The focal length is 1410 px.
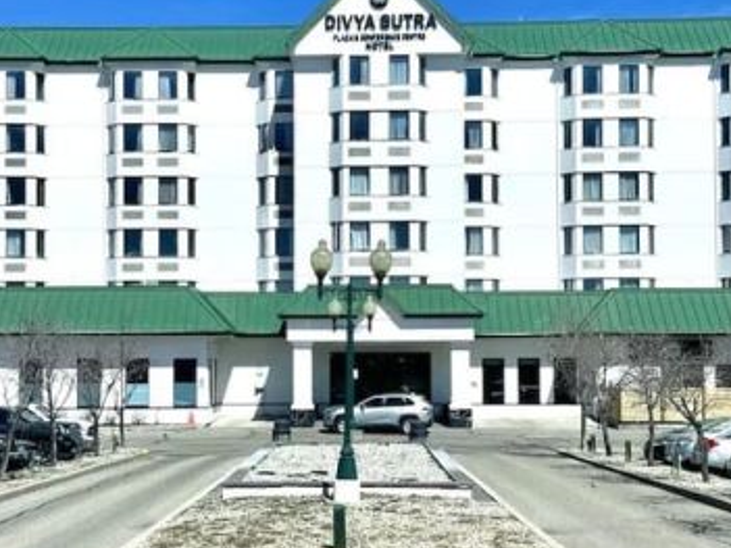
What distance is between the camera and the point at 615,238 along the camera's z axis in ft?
238

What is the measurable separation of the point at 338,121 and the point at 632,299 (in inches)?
658

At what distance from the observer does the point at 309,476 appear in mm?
31764

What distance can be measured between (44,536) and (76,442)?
2183cm

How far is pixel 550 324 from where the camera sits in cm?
6561

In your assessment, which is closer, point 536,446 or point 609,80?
point 536,446

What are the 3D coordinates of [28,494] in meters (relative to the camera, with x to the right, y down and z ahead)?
(-7.52, 4.92, 31.85)

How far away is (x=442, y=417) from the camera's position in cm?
6364

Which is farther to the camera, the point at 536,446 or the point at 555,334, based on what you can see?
the point at 555,334

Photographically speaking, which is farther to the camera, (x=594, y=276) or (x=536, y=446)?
(x=594, y=276)

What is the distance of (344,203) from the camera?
6912 cm

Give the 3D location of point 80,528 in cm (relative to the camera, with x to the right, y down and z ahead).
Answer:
(-485, 431, 2429)

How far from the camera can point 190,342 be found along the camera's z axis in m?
63.7

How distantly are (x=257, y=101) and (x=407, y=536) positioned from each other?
53783mm

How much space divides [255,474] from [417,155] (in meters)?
38.8

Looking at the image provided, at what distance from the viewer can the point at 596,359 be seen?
50.6 meters

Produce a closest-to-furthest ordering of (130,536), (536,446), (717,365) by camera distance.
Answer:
(130,536) → (536,446) → (717,365)

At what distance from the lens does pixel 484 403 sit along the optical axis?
67.2 m

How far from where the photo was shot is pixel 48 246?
7376 centimetres

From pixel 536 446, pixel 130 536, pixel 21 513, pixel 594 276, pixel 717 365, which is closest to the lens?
pixel 130 536

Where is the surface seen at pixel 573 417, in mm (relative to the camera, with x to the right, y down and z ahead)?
(9318, 6419, 63444)

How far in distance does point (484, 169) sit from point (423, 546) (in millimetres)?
53811

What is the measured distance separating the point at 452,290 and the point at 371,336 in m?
5.99
